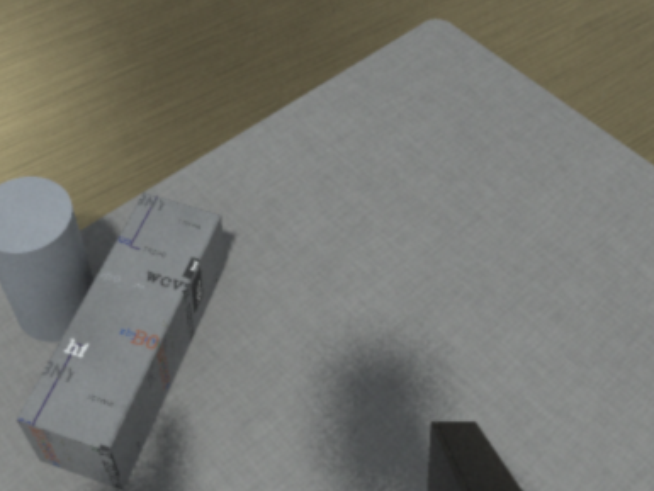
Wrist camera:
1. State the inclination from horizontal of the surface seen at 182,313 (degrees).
88
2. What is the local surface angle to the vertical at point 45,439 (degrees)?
0
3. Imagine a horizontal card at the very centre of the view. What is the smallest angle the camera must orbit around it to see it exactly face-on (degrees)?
35
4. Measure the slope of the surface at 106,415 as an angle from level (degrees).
0
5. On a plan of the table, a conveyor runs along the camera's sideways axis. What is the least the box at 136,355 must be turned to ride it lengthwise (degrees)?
73
